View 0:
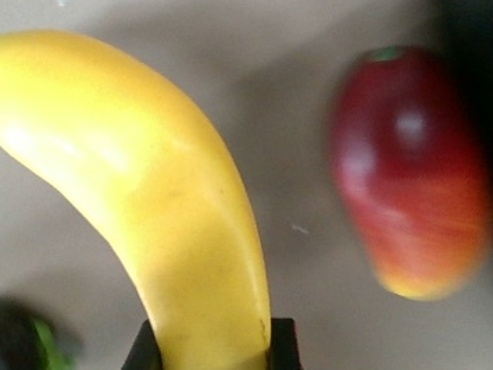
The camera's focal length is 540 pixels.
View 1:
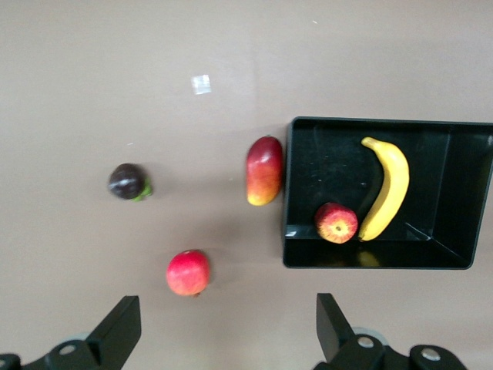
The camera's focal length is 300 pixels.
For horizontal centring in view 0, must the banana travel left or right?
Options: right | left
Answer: right
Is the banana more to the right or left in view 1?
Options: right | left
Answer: right
